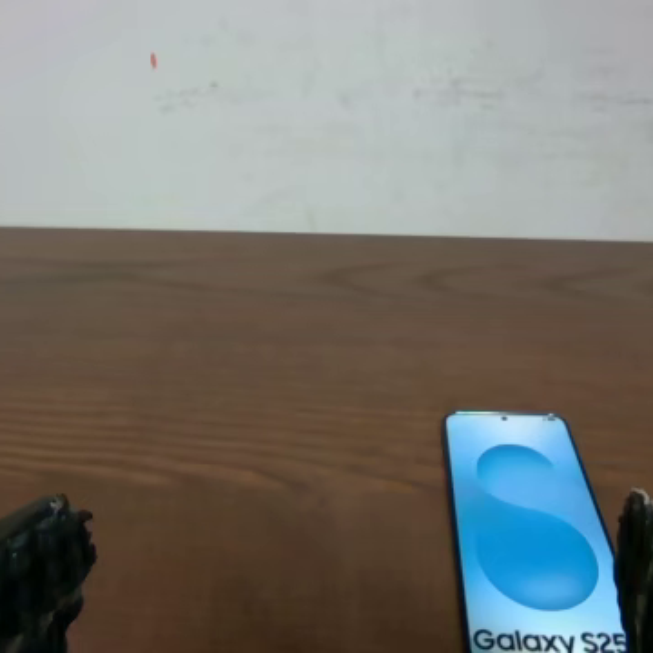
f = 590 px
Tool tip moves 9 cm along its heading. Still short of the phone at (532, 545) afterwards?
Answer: Yes
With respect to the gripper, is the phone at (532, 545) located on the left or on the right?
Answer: Right
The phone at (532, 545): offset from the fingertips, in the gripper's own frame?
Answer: 8.3 cm to the right, 14.5 cm down and 13.6 cm forward
